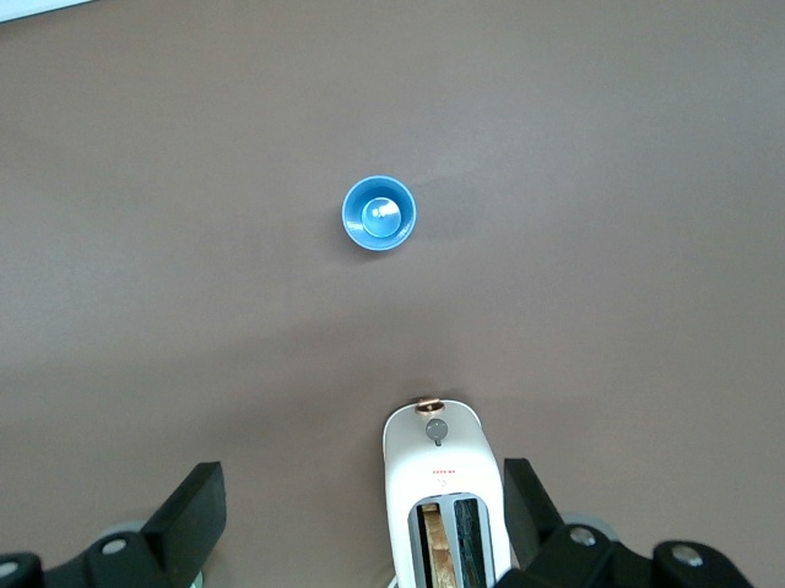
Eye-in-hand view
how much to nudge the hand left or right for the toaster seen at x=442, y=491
6.3 cm to the right
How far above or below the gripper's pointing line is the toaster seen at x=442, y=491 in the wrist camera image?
18.8 cm down
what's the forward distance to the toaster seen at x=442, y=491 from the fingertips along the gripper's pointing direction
approx. 32.1 cm
